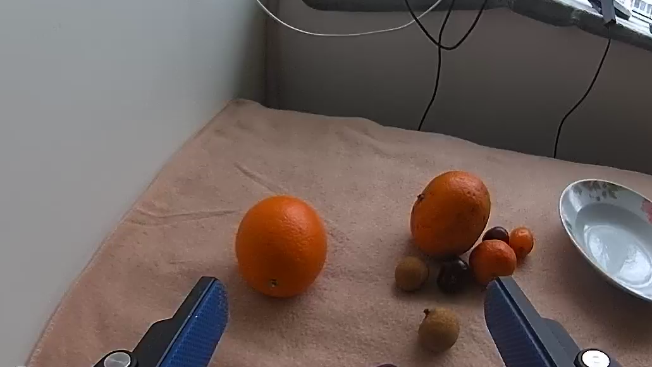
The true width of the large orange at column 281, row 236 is 60 mm.
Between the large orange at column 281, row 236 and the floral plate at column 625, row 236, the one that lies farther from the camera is the floral plate.
